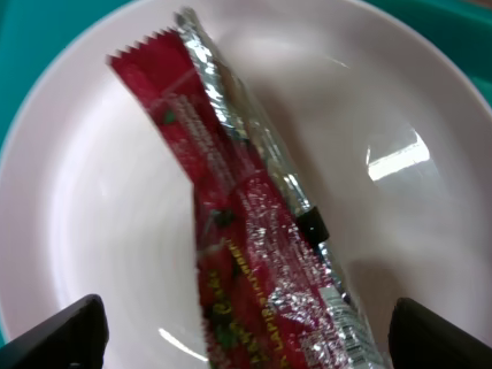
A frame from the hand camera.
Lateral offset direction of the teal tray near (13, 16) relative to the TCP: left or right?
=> left
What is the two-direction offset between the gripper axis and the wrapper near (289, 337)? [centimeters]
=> 1.4 cm right, then 2.7 cm down
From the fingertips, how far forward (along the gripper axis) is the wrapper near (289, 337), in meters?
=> roughly 0.019 m
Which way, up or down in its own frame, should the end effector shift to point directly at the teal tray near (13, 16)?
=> up
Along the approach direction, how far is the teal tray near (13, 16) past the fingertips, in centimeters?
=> roughly 10.2 cm
